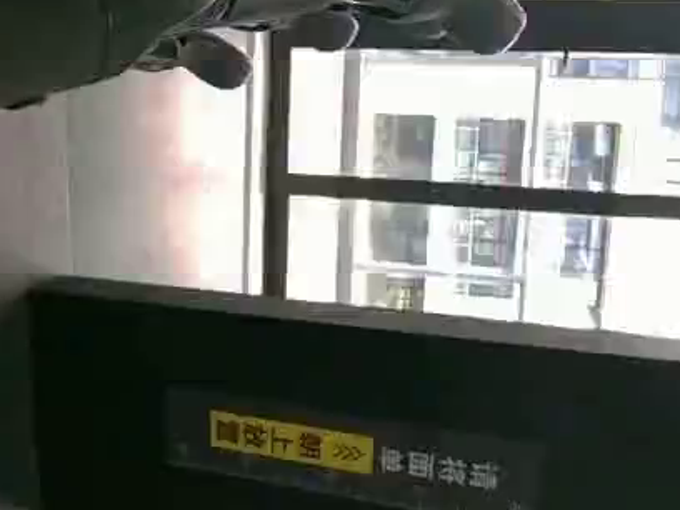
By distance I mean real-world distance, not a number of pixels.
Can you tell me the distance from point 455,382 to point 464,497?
0.06 meters

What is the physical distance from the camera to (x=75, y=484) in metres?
0.46

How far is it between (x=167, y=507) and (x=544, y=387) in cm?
23.7

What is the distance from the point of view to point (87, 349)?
436 mm

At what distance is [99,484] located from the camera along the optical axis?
45.0 cm

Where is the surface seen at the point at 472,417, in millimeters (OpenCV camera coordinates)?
(70, 85, 380)

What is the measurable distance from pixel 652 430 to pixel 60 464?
35.0 cm

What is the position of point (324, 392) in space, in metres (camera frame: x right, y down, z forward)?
(-0.009, 0.076, 0.399)

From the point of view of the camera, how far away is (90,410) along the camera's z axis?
44.3 centimetres

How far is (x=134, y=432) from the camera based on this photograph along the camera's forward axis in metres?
0.44

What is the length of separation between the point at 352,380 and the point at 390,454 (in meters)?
0.04

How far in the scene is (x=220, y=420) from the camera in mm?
419

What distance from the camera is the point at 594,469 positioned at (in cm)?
36.8

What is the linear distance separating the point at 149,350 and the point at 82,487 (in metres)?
0.11

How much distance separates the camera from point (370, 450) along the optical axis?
39.8 cm

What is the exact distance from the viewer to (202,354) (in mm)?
414

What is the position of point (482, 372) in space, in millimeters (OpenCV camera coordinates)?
(74, 61, 374)

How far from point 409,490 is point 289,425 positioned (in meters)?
0.07
